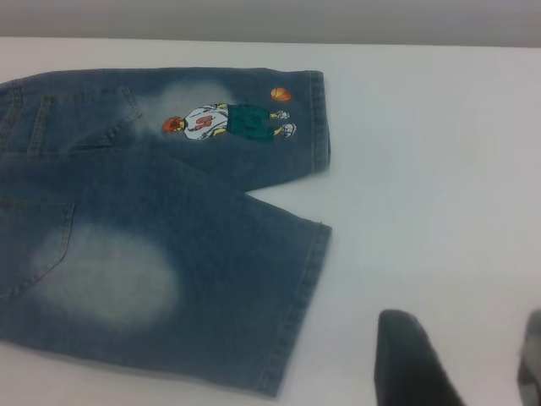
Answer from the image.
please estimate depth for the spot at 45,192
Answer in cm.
roughly 53.0 cm
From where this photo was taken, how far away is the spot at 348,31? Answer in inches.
roughly 27.3 in
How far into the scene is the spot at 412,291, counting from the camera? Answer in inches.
roughly 17.0 in
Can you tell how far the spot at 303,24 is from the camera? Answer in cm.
roughly 70.1 cm
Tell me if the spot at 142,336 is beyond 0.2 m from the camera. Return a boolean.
true
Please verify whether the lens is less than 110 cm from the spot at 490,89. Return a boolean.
true
